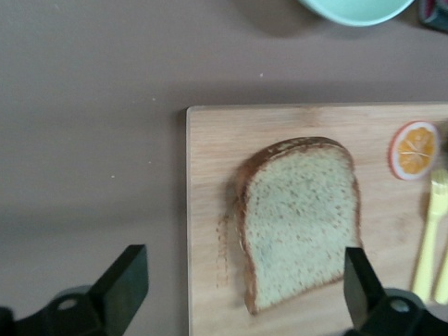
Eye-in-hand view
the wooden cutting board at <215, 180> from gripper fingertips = 12.5 cm.
